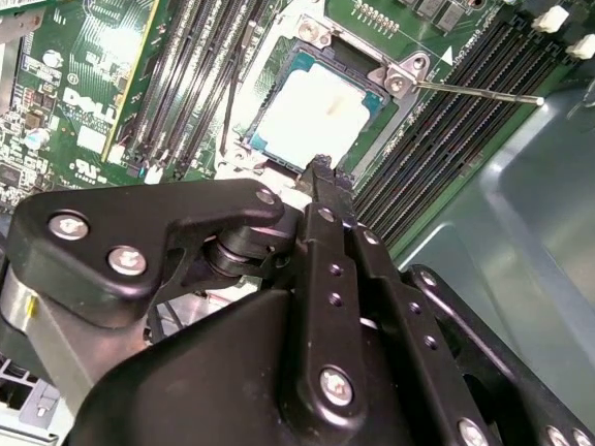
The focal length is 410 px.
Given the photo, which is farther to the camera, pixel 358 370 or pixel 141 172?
pixel 141 172

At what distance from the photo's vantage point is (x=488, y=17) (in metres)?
0.175

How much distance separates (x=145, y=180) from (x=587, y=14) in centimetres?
21.2

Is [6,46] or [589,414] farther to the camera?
[6,46]

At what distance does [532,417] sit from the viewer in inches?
3.27

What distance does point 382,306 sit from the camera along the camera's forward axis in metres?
0.096

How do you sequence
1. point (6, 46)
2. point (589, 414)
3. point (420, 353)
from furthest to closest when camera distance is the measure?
point (6, 46)
point (589, 414)
point (420, 353)

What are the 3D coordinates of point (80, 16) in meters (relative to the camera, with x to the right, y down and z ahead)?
(-0.096, -0.092, 0.176)

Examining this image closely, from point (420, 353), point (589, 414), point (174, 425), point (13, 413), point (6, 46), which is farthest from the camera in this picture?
point (13, 413)

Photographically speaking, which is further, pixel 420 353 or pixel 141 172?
pixel 141 172

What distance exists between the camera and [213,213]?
96 millimetres

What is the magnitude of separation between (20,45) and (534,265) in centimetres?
24.5

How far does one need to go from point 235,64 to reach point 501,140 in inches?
5.39

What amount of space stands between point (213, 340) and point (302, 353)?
15 millimetres

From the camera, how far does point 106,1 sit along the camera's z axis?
0.173 meters

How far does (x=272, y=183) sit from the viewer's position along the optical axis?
0.217 metres

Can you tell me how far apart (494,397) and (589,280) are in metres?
0.078

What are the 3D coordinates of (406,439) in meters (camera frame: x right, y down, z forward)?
(0.018, 0.036, 0.069)

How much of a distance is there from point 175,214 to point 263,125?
0.117m

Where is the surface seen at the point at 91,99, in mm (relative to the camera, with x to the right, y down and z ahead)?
(-102, -61, 198)

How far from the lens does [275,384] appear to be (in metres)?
0.067

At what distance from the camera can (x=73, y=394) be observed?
0.208 feet

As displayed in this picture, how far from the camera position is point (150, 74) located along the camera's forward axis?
18.3 centimetres
